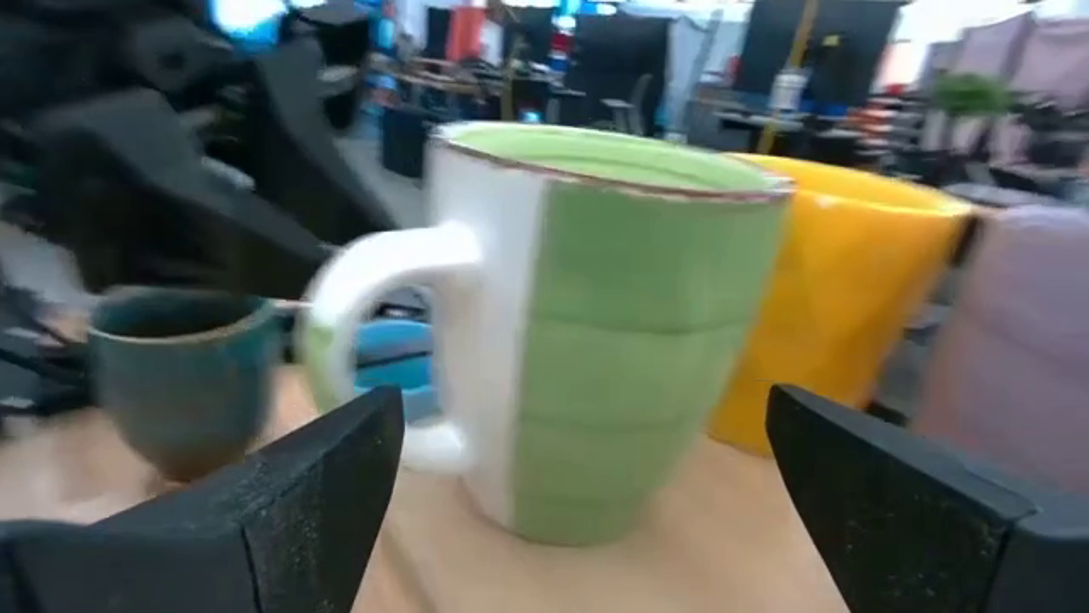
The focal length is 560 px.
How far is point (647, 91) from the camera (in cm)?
377.2
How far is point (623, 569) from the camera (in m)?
0.154
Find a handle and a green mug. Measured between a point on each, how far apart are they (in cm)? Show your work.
Handle: pixel (429, 256), depth ≈ 11.2 cm
Green mug: pixel (591, 257), depth ≈ 10.3 cm
Difference across the image ≈ 3.2 cm
Depth difference = 11.2 − 10.3 = 0.9 cm
Straight-line distance = √(difference across the image² + depth difference²) = √(3.2² + 0.9²) = 3.3 cm
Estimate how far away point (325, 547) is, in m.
0.076
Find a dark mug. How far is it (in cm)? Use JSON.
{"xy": [182, 343], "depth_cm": 29.6}
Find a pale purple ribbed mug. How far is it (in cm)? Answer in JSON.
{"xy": [1004, 409], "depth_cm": 13.3}
